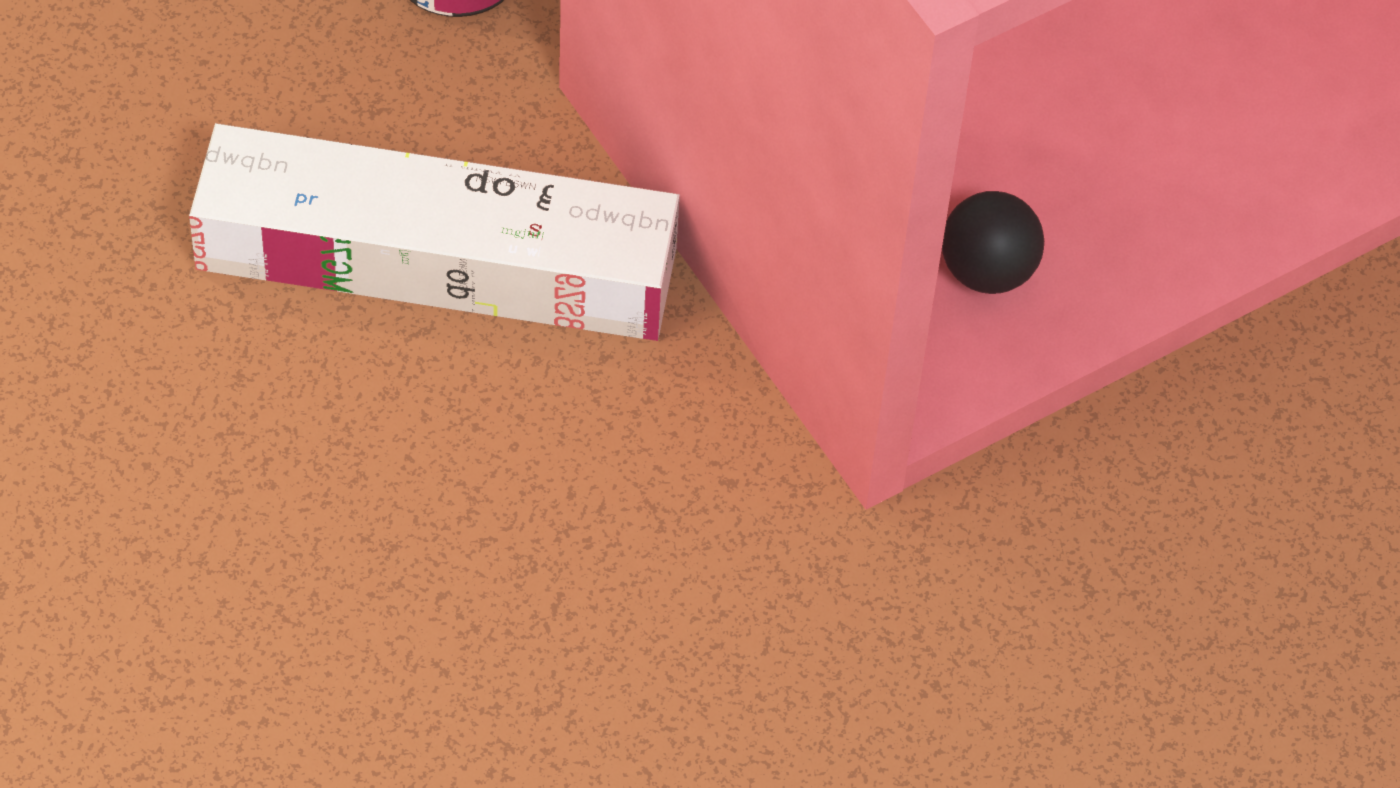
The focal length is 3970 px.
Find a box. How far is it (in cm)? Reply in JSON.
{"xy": [435, 231], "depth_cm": 152.9}
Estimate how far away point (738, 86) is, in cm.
143.9
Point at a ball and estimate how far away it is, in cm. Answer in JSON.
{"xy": [993, 242], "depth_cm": 151.9}
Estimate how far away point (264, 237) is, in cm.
153.4
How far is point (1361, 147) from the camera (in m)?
1.595
